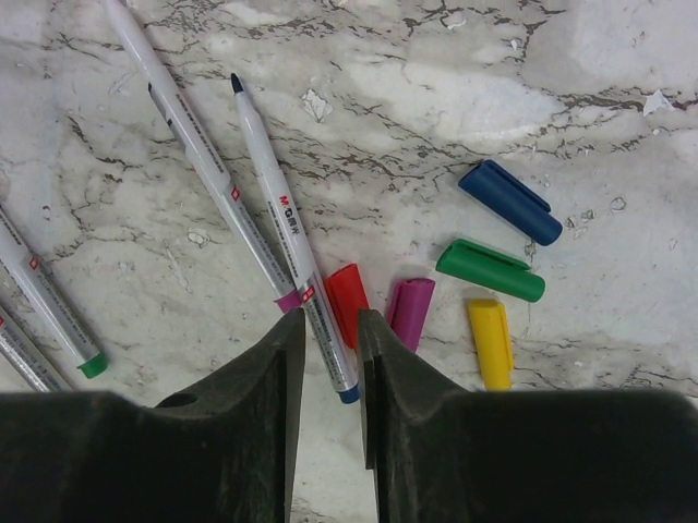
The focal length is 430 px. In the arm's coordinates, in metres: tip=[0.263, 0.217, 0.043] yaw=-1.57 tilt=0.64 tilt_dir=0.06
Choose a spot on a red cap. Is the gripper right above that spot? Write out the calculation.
Red cap: at (349, 303)
Spot straight below the gripper: (335, 297)
Gap right in the image ≈ 0.006 m
Gap up in the image ≈ -0.002 m
Image right, in the arm's axes = (cos(yaw), sin(yaw)) = (cos(-1.57), sin(-1.57)) = (0.001, -1.000)
Image up, in the arm's axes = (-sin(yaw), cos(yaw)) = (1.000, 0.001)
Move = gap right × image right + gap up × image up = 0.006 × (0.001, -1.000) + (-0.002) × (1.000, 0.001) = (-0.002, -0.006) m
Target = tip + move = (0.263, 0.217) + (-0.002, -0.006) = (0.261, 0.211) m
Distance to move = √((-0.002)² + (-0.006)²) = 0.006 m
Lined up (within 0.02 m)? 0.006 < 0.02, so yes
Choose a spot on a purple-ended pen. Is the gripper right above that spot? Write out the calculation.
Purple-ended pen: at (191, 136)
Spot straight below the gripper: (335, 297)
Gap right in the image ≈ -0.050 m
Gap up in the image ≈ 0.061 m
Image right, in the arm's axes = (cos(yaw), sin(yaw)) = (cos(-1.57), sin(-1.57)) = (0.001, -1.000)
Image up, in the arm's axes = (-sin(yaw), cos(yaw)) = (1.000, 0.001)
Move = gap right × image right + gap up × image up = -0.050 × (0.001, -1.000) + 0.061 × (1.000, 0.001) = (0.061, 0.050) m
Target = tip + move = (0.263, 0.217) + (0.061, 0.050) = (0.324, 0.267) m
Distance to move = √(0.061² + 0.050²) = 0.079 m
Lined up (within 0.02 m)? 0.079 ≥ 0.02, so no
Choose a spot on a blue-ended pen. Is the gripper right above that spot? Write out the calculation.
Blue-ended pen: at (278, 213)
Spot straight below the gripper: (335, 297)
Gap right in the image ≈ -0.019 m
Gap up in the image ≈ 0.034 m
Image right, in the arm's axes = (cos(yaw), sin(yaw)) = (cos(-1.57), sin(-1.57)) = (0.001, -1.000)
Image up, in the arm's axes = (-sin(yaw), cos(yaw)) = (1.000, 0.001)
Move = gap right × image right + gap up × image up = -0.019 × (0.001, -1.000) + 0.034 × (1.000, 0.001) = (0.034, 0.019) m
Target = tip + move = (0.263, 0.217) + (0.034, 0.019) = (0.297, 0.236) m
Distance to move = √(0.034² + 0.019²) = 0.039 m
Lined up (within 0.02 m)? 0.039 ≥ 0.02, so no
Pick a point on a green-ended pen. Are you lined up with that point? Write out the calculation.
Green-ended pen: at (49, 300)
Spot straight below the gripper: (335, 297)
Gap right in the image ≈ -0.115 m
Gap up in the image ≈ -0.002 m
Image right, in the arm's axes = (cos(yaw), sin(yaw)) = (cos(-1.57), sin(-1.57)) = (0.001, -1.000)
Image up, in the arm's axes = (-sin(yaw), cos(yaw)) = (1.000, 0.001)
Move = gap right × image right + gap up × image up = -0.115 × (0.001, -1.000) + (-0.002) × (1.000, 0.001) = (-0.002, 0.115) m
Target = tip + move = (0.263, 0.217) + (-0.002, 0.115) = (0.261, 0.332) m
Distance to move = √((-0.002)² + 0.115²) = 0.115 m
Lined up (within 0.02 m)? 0.115 ≥ 0.02, so no
